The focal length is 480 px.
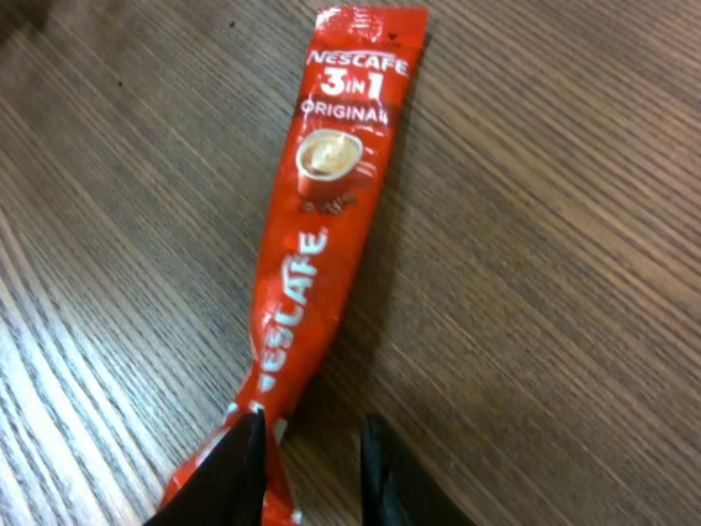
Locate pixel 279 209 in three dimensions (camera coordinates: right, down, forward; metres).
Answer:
(-0.019, -0.015, 0.128)

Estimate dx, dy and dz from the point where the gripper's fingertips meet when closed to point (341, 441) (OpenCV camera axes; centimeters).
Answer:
(0.5, 1.2, 2.8)

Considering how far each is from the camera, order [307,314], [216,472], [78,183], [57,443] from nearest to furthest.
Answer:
1. [216,472]
2. [307,314]
3. [57,443]
4. [78,183]

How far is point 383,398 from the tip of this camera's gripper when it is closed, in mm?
34

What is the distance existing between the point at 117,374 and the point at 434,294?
3.74 inches

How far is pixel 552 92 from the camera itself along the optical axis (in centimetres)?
13.9

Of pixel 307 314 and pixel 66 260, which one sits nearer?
pixel 307 314

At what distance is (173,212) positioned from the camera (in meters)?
0.146

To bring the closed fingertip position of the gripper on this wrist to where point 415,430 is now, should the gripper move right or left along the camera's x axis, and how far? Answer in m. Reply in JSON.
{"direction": "right", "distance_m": 0.024}

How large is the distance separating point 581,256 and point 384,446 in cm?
7.9

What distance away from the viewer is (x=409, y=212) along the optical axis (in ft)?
0.445

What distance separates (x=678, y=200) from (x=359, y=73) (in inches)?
3.55

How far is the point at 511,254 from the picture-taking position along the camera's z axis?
12.9cm

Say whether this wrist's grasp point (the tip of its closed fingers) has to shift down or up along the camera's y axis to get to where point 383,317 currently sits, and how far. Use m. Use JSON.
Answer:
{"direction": "up", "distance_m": 0.020}

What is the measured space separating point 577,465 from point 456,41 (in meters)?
0.121

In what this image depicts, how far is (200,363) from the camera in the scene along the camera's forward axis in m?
0.133

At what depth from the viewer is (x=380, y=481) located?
7.1 cm

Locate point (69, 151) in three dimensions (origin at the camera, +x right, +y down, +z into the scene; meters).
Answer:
(-0.099, -0.039, 0.158)

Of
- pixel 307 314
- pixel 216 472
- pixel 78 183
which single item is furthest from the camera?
pixel 78 183

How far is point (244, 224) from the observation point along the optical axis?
0.142 meters

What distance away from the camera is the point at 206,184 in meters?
0.147

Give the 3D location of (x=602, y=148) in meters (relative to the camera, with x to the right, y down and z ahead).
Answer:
(0.068, -0.031, 0.133)

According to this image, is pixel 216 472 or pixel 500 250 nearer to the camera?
pixel 216 472

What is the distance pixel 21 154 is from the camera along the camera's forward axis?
0.529 ft

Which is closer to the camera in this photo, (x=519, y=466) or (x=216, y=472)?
(x=216, y=472)

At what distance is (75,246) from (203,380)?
0.065m

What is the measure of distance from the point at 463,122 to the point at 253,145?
0.210 ft
